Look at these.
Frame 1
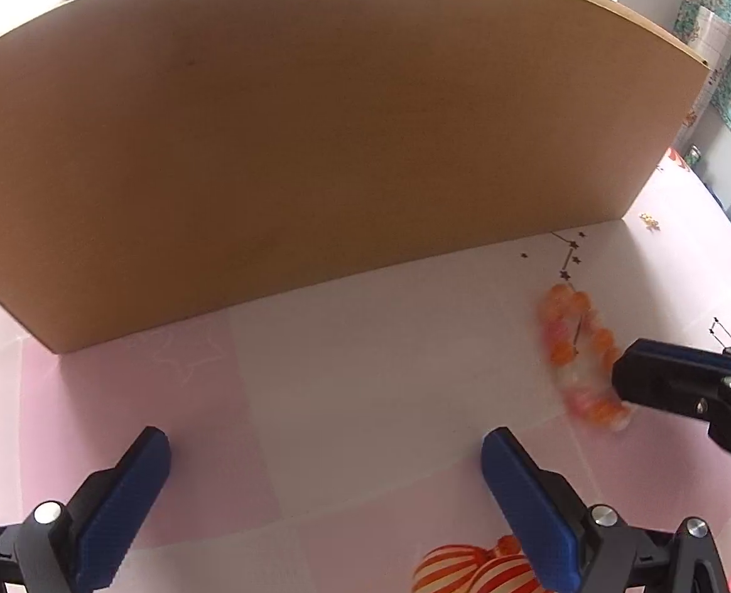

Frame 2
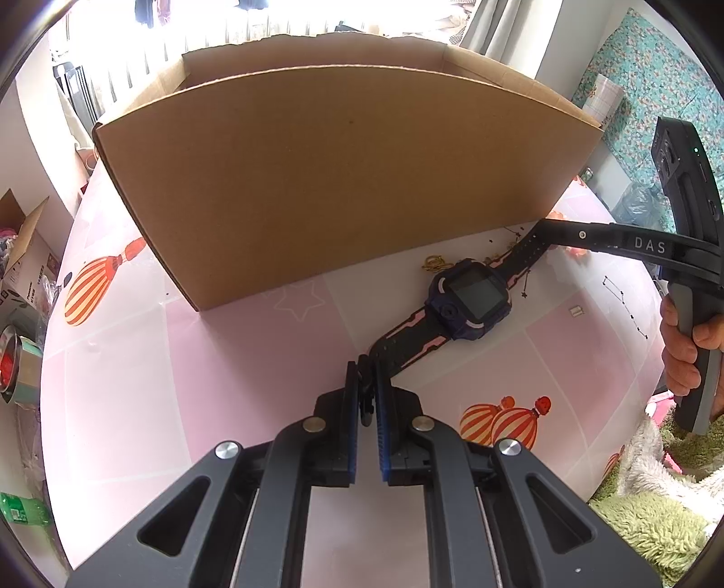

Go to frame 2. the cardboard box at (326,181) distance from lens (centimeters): 10
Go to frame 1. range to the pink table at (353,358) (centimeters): 12
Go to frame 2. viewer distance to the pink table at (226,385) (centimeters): 12
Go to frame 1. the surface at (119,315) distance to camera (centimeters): 11
